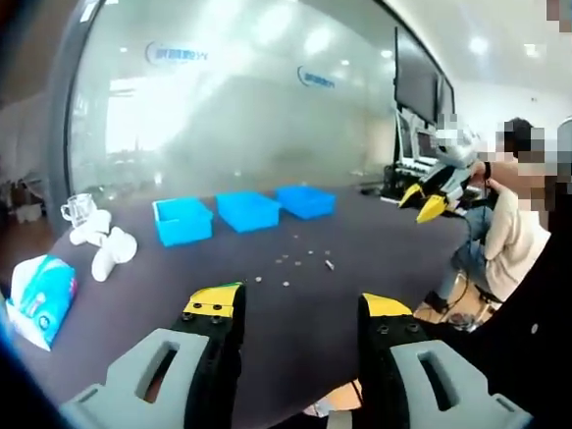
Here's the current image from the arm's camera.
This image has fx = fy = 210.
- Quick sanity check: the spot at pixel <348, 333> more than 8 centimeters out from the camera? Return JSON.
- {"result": true}
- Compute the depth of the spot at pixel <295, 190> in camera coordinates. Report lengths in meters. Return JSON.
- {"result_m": 0.690}
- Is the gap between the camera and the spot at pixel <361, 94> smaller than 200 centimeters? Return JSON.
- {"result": true}
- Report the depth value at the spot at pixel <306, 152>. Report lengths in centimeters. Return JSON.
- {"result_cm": 92.5}
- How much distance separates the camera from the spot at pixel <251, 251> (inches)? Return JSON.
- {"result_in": 15.1}
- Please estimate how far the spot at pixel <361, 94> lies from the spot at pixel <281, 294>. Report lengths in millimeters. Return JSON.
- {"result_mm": 1174}
